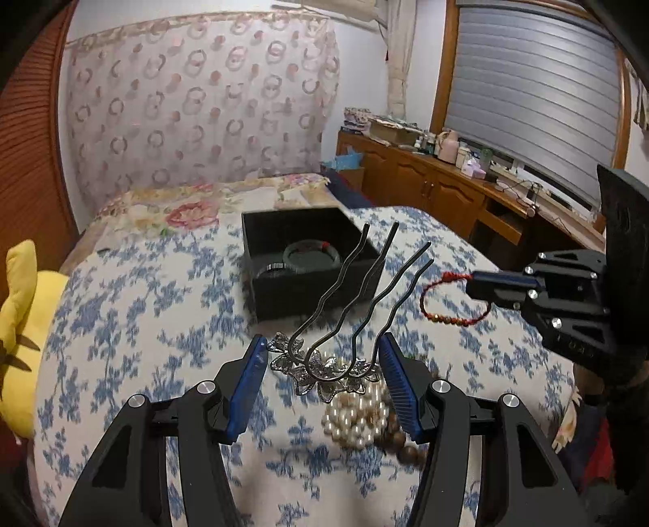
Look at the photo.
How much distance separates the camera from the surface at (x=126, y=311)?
about 21.1 cm
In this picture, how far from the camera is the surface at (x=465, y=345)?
about 23.5 cm
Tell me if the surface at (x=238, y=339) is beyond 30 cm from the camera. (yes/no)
no
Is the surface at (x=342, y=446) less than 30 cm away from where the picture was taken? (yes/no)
yes
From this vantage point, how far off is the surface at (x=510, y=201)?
about 101.3 cm
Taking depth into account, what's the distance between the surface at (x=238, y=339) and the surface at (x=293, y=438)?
about 10.3 cm
